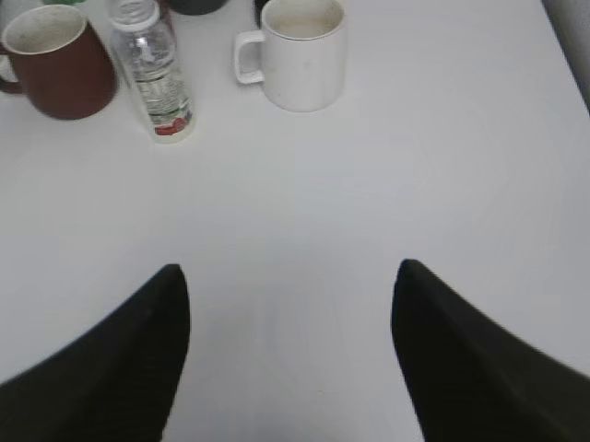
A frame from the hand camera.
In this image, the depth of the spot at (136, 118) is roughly 46.8 centimetres.
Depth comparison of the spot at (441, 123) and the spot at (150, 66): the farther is the spot at (441, 123).
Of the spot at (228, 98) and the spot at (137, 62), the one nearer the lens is the spot at (137, 62).
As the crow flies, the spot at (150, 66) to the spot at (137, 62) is 1.1 centimetres.
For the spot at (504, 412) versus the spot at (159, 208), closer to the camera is the spot at (504, 412).
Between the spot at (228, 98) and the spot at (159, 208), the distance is 14.7 centimetres.
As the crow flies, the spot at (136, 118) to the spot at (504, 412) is 46.3 centimetres.
